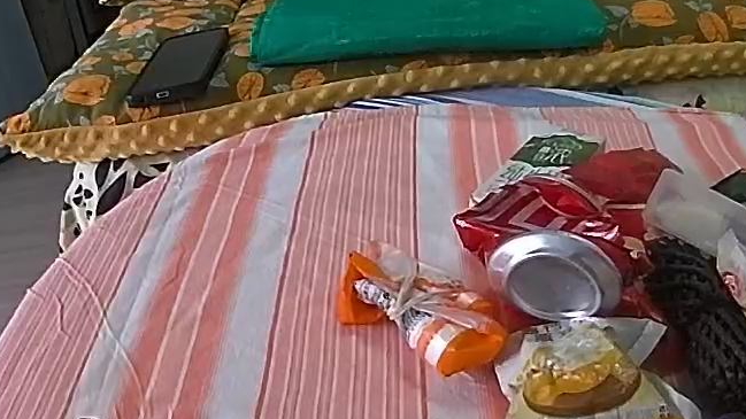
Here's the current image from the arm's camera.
With y measured upward from the image's bottom edge, is the y of the orange wrapper less than the y of the phone? yes
Which way would you flick the phone, right or left from the camera's view, to shrink its gap to the yellow snack packet seen at (581,398)? right
Suppose you stand behind the camera facing the same way. Which shoulder, left or right, is the yellow snack packet seen at (581,398) closer to? right
Towing the yellow snack packet seen at (581,398) and the phone away from the lens together, is the yellow snack packet seen at (581,398) the trailing one? yes
Would pushing the phone to the right, as seen from the camera, move it toward the orange wrapper? yes
